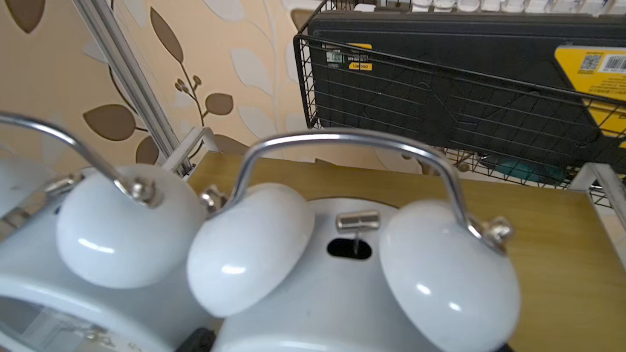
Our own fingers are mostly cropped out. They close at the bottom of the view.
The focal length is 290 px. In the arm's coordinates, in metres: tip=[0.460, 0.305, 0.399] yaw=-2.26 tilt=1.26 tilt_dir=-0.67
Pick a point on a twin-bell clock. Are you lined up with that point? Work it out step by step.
Twin-bell clock: at (339, 285)
Going straight down, the gripper lands at: (336, 345)
Error right in the picture ~ 0.003 m
Error up in the picture ~ 0.000 m
Picture right, in the arm's axes = (cos(yaw), sin(yaw)) = (cos(-2.26), sin(-2.26)) = (-0.636, -0.772)
Picture up, in the arm's axes = (-sin(yaw), cos(yaw)) = (0.772, -0.636)
Move = error right * picture right + error up * picture up = 0.003 * (-0.636, -0.772) + 0.000 * (0.772, -0.636) = (-0.002, -0.002) m
New position = tip + move = (0.460, 0.305) + (-0.002, -0.002) = (0.458, 0.303) m
Length of the move = sqrt((-0.002)**2 + (-0.002)**2) = 0.003 m
Lined up (within 0.02 m)? 0.003 < 0.02, so yes
